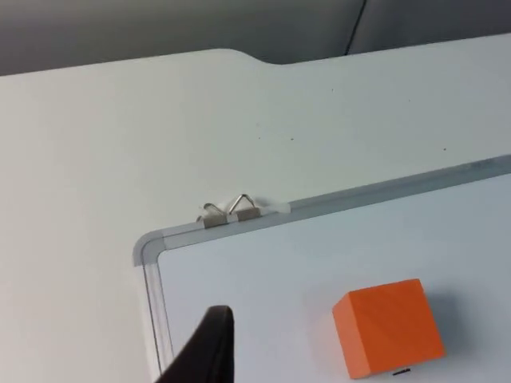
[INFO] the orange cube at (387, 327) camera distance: 30 cm
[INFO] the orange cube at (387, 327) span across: 7 cm
